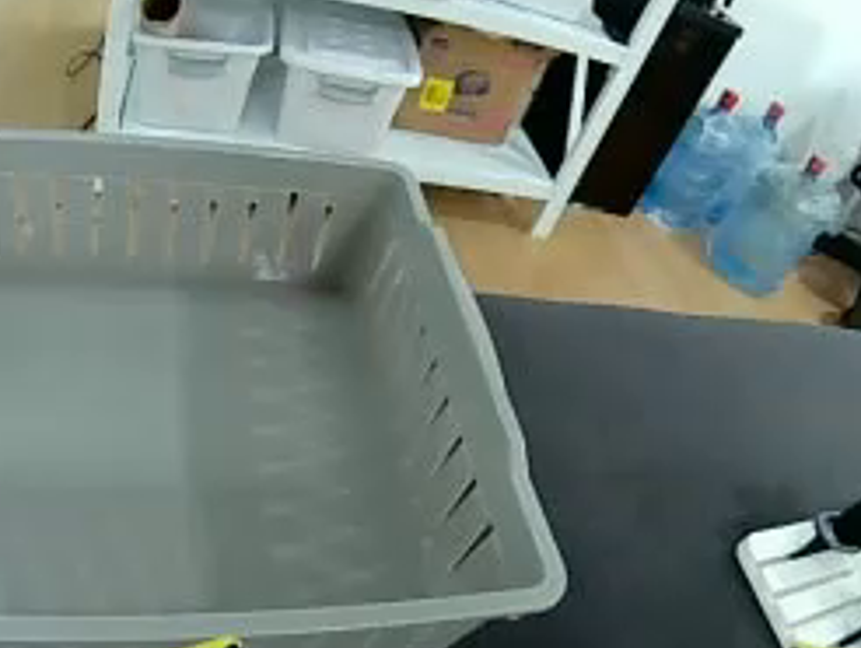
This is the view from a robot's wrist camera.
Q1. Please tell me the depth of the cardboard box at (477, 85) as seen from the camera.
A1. 172.0 cm.

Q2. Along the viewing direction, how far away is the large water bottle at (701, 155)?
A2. 214.7 cm.

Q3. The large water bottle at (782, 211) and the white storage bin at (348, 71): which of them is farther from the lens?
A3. The large water bottle.

